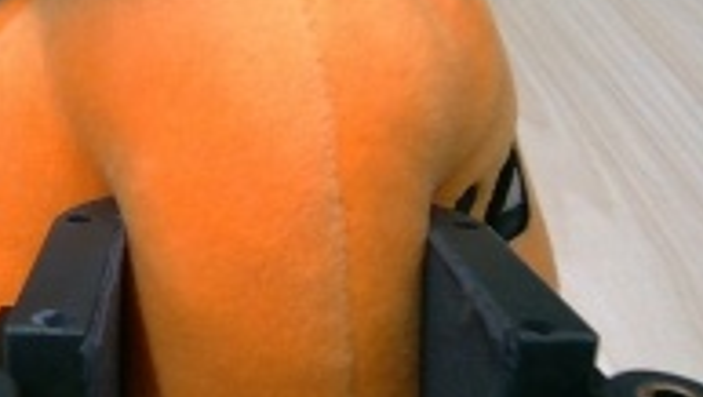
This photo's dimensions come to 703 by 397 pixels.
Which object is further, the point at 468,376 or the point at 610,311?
the point at 610,311

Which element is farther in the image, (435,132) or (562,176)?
(562,176)

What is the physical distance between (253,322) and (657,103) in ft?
0.831

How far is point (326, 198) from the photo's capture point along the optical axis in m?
0.084

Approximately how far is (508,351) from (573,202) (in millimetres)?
200

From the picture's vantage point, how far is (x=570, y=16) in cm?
33.5

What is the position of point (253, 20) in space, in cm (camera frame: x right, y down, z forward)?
(-1.1, -1.9, 8.6)

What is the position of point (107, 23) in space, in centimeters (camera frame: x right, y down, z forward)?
(-2.8, -2.0, 8.9)

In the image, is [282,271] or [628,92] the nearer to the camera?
[282,271]

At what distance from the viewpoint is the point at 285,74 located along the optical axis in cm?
8.5

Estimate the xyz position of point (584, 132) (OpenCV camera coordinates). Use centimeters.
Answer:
(7.6, -2.2, 28.7)

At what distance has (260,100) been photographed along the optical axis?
8.4 centimetres

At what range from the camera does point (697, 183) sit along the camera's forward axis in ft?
0.913

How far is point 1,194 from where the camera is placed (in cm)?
9.8

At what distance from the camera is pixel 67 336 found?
0.216 ft

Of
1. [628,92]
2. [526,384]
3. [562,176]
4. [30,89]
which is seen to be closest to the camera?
[526,384]

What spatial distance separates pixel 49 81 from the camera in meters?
0.093

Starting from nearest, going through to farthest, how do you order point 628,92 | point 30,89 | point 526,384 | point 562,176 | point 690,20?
point 526,384, point 30,89, point 562,176, point 628,92, point 690,20

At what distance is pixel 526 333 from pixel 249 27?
0.042 metres

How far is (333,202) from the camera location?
0.276ft

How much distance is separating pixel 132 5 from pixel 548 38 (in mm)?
257

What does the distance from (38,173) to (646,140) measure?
0.777ft
